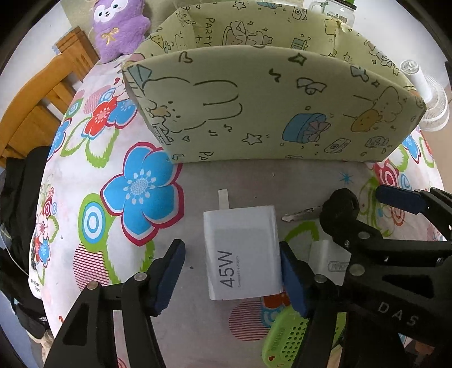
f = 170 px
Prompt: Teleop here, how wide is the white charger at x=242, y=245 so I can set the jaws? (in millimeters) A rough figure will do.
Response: About 43 mm.

